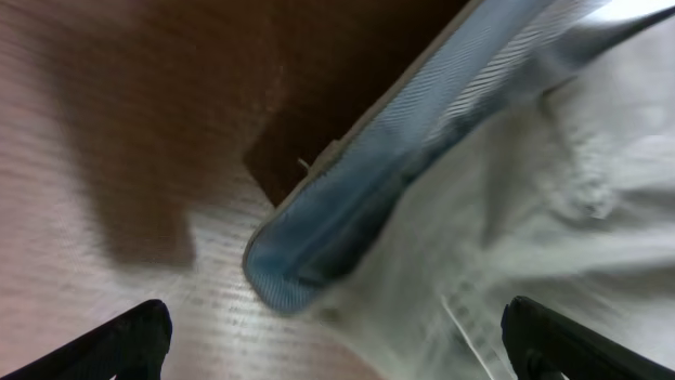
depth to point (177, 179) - 0.096 meters
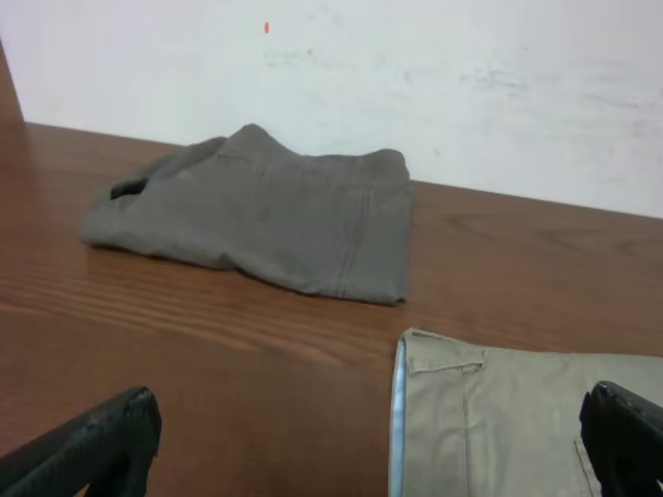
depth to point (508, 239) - 0.491 meters
